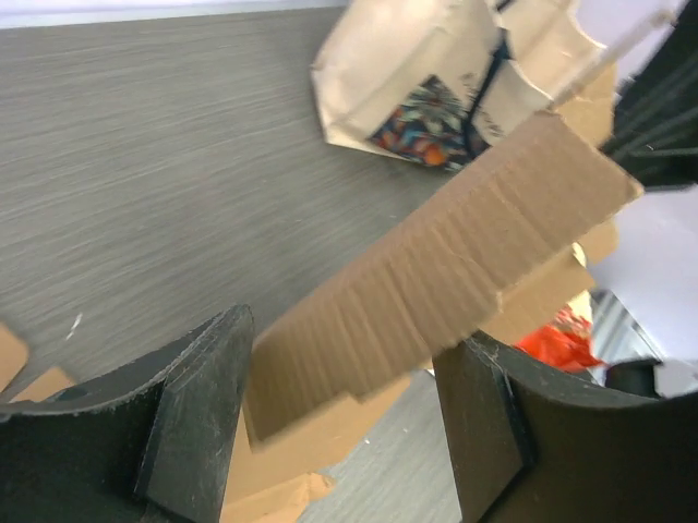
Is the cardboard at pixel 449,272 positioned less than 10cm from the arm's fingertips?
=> yes
